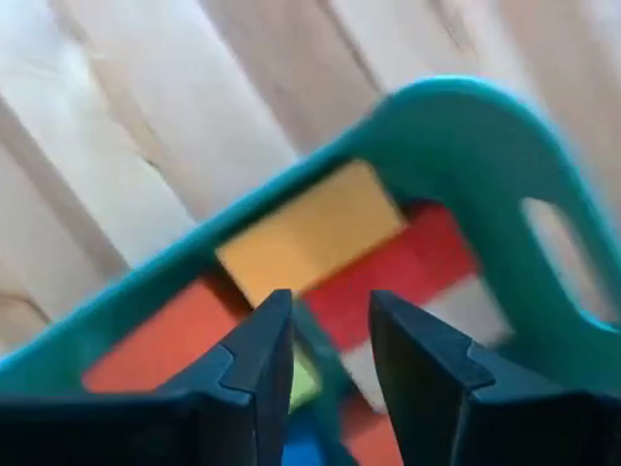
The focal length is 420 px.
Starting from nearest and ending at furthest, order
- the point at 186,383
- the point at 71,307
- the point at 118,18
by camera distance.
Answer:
the point at 186,383 < the point at 118,18 < the point at 71,307

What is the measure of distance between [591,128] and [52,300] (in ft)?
0.804

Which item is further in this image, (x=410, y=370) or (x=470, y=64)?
(x=470, y=64)

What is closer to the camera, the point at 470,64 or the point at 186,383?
the point at 186,383

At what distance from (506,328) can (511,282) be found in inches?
0.86

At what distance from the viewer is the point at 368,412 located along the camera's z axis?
0.573 feet

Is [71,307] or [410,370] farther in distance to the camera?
[71,307]

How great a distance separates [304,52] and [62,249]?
13.2 cm

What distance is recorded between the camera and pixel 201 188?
17.7 centimetres

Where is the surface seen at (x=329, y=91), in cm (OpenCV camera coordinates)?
(0.8, -5.8, 17.3)

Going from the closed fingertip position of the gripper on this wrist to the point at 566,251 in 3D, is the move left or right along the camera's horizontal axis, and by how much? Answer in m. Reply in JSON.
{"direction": "right", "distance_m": 0.106}

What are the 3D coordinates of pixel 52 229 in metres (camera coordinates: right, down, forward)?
(-0.111, -0.001, 0.177)

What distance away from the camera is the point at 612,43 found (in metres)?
0.175

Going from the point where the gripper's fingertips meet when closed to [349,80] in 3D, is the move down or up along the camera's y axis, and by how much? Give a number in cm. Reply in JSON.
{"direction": "up", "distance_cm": 8.1}

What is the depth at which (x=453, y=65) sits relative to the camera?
173 mm

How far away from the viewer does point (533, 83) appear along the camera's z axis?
17.6 cm

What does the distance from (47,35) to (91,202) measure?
67 millimetres

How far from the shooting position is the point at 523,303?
192 millimetres

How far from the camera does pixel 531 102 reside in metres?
0.178

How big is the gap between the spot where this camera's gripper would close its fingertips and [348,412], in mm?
94

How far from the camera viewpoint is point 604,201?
0.187m

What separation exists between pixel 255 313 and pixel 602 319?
0.180 meters

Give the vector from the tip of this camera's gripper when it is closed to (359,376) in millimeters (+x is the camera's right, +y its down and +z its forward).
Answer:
(12, 38, 59)

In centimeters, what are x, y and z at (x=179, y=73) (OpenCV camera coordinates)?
(-5.3, -6.4, 16.8)

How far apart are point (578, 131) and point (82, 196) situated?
0.212 m

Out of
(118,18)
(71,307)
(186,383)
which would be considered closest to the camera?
(186,383)

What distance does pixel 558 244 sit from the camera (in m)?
0.189
